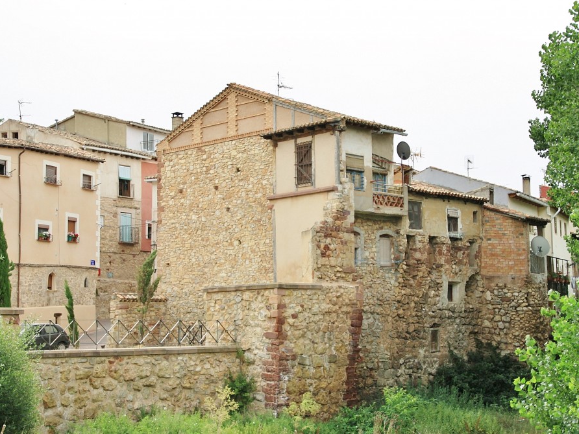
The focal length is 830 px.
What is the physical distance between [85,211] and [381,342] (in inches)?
729

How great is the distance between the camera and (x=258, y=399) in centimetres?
1872

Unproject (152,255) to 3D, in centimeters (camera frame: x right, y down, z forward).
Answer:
(-522, 146, 3165)

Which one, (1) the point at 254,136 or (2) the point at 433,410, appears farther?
(1) the point at 254,136

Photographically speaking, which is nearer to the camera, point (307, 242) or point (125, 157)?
point (307, 242)

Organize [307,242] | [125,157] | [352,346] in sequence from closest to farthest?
[352,346] < [307,242] < [125,157]

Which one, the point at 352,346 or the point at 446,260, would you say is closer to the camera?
the point at 352,346

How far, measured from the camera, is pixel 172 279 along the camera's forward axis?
102 feet

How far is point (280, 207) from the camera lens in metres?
27.8

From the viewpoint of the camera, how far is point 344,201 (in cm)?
2652

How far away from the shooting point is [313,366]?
19938 mm

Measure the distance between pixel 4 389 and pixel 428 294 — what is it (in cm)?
1969

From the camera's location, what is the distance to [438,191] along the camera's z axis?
31.2m

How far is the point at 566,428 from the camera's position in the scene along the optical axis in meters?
12.2

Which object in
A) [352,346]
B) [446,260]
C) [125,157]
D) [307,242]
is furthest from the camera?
[125,157]

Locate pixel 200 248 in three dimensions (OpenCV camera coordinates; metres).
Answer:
(-3.22, 1.13, 30.12)

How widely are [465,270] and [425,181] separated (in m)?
9.67

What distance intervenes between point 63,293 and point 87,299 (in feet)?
4.91

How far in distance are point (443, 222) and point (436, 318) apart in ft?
11.8

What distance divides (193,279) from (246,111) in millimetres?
6391

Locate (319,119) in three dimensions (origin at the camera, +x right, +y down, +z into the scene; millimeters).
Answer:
(980, -3250, 27486)

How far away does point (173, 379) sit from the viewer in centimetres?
1754

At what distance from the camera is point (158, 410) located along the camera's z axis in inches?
672
